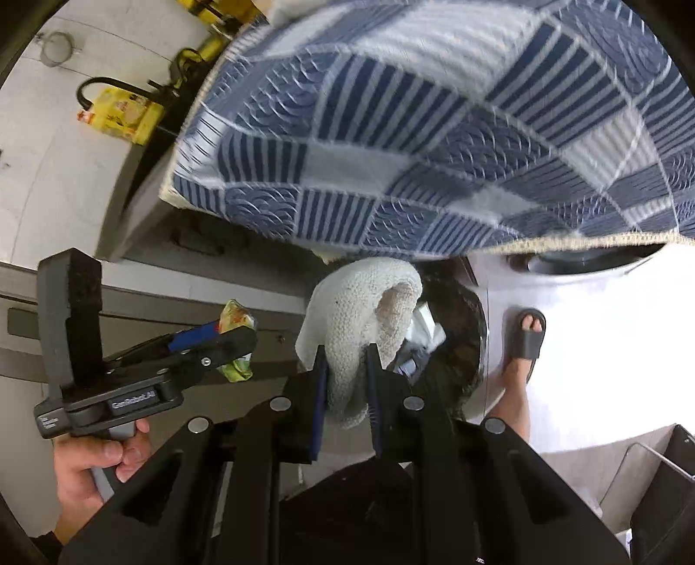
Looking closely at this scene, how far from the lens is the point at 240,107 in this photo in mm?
155

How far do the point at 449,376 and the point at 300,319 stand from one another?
842 millimetres

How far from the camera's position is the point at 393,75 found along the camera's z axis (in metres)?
0.101

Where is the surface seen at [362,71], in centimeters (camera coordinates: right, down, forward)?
(0.9, -11.2, 10.3)

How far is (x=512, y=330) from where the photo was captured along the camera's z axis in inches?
29.59

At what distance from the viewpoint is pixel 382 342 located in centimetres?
15.8

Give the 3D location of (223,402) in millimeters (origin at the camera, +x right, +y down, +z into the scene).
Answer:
(-422, 399, 808)

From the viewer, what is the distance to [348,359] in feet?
0.405

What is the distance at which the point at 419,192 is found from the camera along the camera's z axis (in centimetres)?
23.2

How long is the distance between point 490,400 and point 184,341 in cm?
90.8

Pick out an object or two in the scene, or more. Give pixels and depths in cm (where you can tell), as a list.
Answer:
- white sock (356, 322): 13.1 cm
- bag (235, 322)

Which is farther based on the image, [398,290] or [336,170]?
[336,170]

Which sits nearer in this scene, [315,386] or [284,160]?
[315,386]

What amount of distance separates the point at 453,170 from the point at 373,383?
0.556 feet

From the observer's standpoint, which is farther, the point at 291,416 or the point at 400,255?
the point at 400,255

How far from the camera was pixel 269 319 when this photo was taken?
102.1cm

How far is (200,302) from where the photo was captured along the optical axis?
0.761 m

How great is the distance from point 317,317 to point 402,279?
5.2 centimetres
